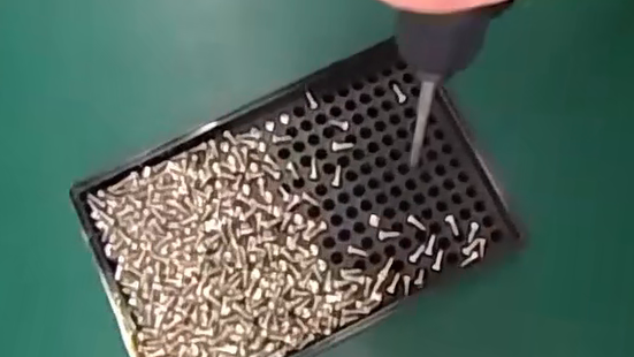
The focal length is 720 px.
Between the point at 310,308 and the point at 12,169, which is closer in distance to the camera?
the point at 310,308

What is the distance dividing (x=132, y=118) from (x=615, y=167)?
247 mm

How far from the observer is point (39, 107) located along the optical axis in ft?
1.219

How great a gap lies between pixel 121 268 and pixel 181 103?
16.4 centimetres

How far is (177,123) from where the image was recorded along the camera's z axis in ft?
1.285

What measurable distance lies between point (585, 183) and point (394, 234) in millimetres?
148

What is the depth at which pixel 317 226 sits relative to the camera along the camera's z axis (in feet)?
0.833

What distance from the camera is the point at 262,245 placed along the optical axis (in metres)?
0.251

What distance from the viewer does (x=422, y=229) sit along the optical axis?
25.5cm

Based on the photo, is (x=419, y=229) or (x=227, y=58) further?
(x=227, y=58)

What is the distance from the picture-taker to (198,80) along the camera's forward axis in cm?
38.9

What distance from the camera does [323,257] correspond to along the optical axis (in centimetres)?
25.2

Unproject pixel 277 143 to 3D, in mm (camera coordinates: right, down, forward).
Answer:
(-14, -13, 263)

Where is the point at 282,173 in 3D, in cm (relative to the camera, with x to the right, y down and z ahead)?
(-1.2, -0.2, 25.9)

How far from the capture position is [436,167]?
0.263m

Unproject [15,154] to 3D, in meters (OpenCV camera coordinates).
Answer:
(-0.155, -0.012, 0.369)

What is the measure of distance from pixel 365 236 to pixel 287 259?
0.029 m

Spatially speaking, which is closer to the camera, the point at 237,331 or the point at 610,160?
the point at 237,331

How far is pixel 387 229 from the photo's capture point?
25.5 cm

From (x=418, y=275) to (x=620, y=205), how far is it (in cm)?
15.4

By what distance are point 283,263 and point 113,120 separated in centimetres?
17.7
